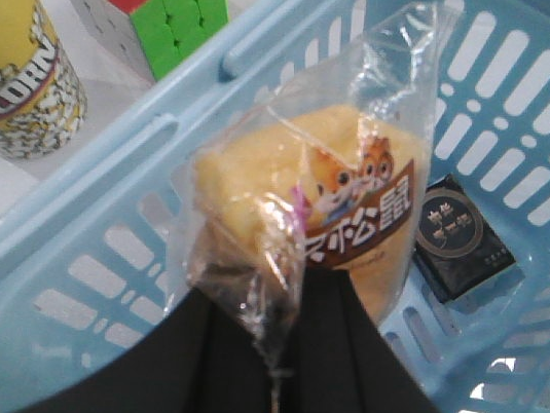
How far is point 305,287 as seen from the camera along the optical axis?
0.336 ft

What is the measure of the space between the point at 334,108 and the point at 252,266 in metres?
0.052

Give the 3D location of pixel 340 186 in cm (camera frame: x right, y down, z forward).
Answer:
(1.5, -0.5, 11.6)

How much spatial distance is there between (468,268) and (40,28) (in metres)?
0.313

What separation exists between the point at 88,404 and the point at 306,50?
215 millimetres

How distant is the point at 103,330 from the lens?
0.886 feet

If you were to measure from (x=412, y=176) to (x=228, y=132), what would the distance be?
5.0 centimetres

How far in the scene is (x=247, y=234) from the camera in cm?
10.0

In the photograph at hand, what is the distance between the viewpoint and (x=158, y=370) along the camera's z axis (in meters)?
0.076

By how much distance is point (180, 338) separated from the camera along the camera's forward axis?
0.084 metres

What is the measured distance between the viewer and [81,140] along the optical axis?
0.409 meters

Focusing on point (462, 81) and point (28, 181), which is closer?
point (462, 81)

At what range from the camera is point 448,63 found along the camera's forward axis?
11.66 inches

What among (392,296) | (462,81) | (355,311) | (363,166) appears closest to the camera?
(355,311)

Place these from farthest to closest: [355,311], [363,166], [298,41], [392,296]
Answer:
[298,41] → [392,296] → [363,166] → [355,311]

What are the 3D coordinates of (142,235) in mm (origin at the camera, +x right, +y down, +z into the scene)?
(-63, 14, 242)

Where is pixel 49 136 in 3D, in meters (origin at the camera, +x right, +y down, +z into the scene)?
(-0.172, -0.054, 0.386)

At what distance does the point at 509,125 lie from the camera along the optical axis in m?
0.300

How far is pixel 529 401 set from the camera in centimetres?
24.5

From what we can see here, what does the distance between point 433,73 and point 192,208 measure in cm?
8.6

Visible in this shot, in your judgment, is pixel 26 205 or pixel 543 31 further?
pixel 543 31

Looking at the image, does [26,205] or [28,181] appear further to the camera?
[28,181]

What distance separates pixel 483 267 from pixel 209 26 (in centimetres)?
28.4
